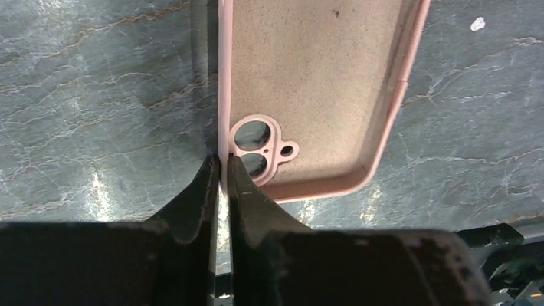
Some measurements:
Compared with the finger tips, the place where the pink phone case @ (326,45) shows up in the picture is higher.
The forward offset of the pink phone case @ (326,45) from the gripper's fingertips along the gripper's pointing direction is 28 mm.
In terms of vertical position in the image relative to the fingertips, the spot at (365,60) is further up.
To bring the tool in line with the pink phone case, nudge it right.
